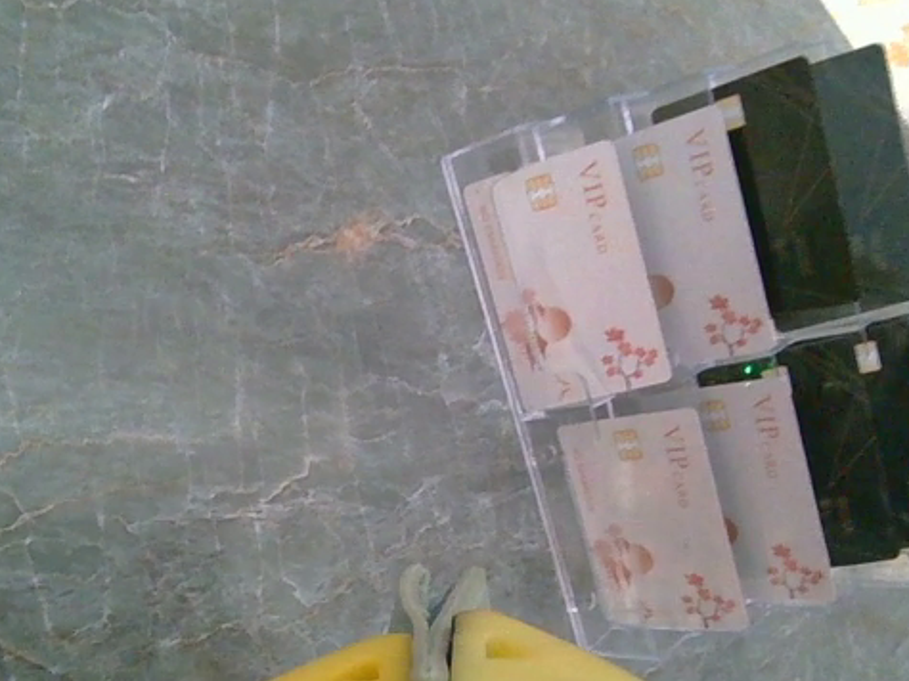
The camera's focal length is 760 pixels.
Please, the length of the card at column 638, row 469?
86 mm
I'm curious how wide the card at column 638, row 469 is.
53 mm
